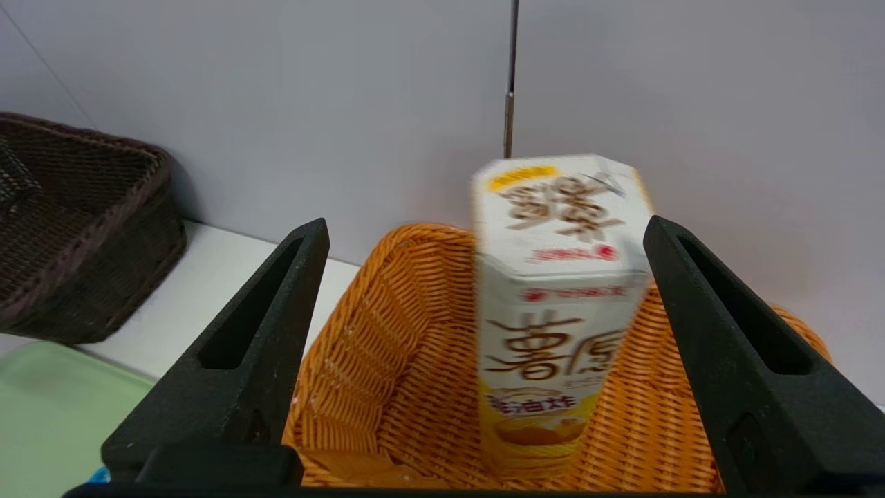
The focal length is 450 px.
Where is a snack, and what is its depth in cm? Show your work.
Position in the image: (561, 206)
Edge pixels: (478, 318), (633, 314)
Span in the image = sqrt((633 - 478)^2 + (318 - 314)^2) = 155 px
Physical span ≈ 5.7 cm
Distance = focal length * physical span / span in the image = 450 * 5.7 / 155 = 16.5 cm
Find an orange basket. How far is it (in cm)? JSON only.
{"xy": [382, 424], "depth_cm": 32.6}
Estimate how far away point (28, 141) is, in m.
0.454
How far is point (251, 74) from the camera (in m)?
0.307
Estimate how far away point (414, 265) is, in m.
0.353
